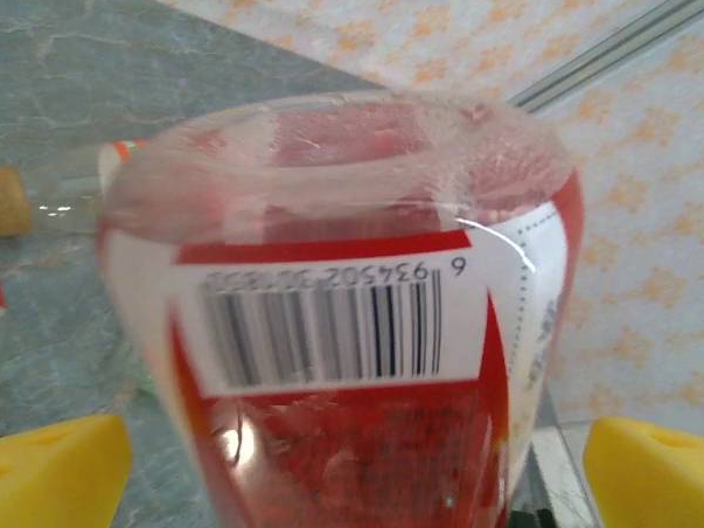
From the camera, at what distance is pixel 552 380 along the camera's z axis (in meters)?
0.728

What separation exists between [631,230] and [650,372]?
0.198 m

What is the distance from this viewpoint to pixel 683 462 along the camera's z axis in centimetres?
7.0

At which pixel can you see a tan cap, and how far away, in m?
[2, 200], 0.250 m

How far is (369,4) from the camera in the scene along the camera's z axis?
499 millimetres

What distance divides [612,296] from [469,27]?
0.423 m

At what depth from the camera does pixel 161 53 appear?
15.80 inches

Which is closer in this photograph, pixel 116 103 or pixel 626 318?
pixel 116 103

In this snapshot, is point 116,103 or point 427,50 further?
point 427,50

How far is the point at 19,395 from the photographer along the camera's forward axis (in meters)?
0.263

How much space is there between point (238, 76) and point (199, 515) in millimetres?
383

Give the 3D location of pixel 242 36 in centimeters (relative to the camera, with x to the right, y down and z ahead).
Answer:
(-11.3, -23.4, 47.2)

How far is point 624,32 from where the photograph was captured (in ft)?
2.076

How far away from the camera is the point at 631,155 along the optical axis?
0.649m

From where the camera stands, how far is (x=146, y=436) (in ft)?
0.983

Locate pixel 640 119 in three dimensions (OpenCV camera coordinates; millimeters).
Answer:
(404, -202, 641)

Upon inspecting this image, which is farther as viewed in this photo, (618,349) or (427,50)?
(618,349)

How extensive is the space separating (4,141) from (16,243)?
0.233ft
